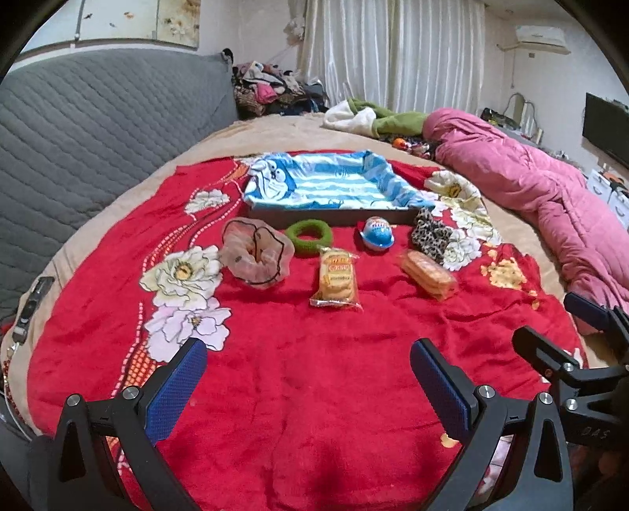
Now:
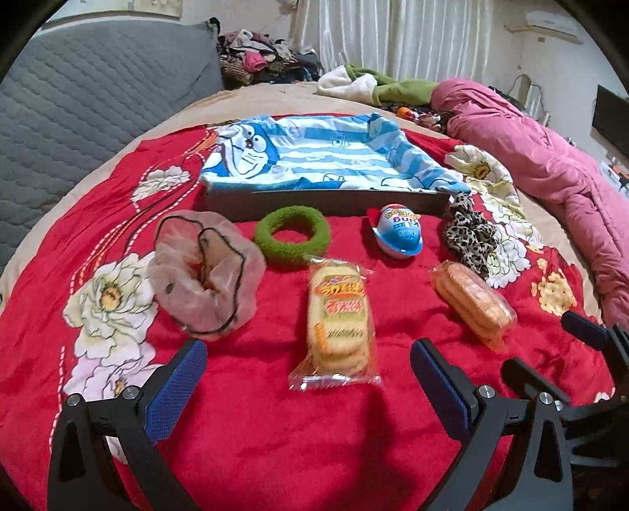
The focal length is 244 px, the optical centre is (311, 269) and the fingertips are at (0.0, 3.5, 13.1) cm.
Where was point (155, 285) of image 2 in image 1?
[225, 259]
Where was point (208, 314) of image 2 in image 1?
[261, 273]
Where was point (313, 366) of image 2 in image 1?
[322, 295]
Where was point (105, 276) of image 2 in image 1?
[178, 258]
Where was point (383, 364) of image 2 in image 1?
[362, 301]
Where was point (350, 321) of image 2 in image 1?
[342, 273]
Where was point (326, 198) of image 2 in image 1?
[330, 214]
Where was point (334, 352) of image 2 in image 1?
[334, 286]
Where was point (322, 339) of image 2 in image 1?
[327, 280]
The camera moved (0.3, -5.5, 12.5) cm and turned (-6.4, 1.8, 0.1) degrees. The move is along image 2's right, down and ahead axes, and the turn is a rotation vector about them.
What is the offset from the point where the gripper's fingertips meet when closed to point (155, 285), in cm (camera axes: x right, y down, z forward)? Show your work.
In image 1: (225, 259)
Lens distortion: too large to triangulate
Depth by eye ~ 14.8 cm
Right of the camera ~ -11.1 cm
Down from the camera ~ 1.2 cm
Offset = (right, down, depth) - fingertips = (-11.1, 1.2, 14.8) - (0.0, 3.5, 13.1) = (-11.1, -2.3, 1.7) cm
Would closing now pinch that exact spot? no
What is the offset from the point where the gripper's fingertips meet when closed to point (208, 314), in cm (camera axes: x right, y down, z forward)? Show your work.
In image 1: (261, 273)
Lens distortion: small
Corrected for the turn = (261, 273) rotated by (6.4, -1.8, -0.1) degrees = (253, 246)
Parallax in y = 246 - 314 = -68 px
Pixels from centre = 246 - 269 = -23 px
Depth = (focal length * move down - pixels from centre * move ahead) / parallax = (244 * (-5.5) - (-23) * 12.5) / (-68) = (-1342 - (-287.5)) / (-68) = -1054.5 / (-68) = 15.5 cm
Right of the camera ~ -7.0 cm
Down from the camera ~ 3.1 cm
Offset = (right, down, depth) - fingertips = (-7.0, 3.1, 15.5) - (0.0, 3.5, 13.1) = (-7.0, -0.4, 2.4) cm
Would closing now pinch that exact spot? no
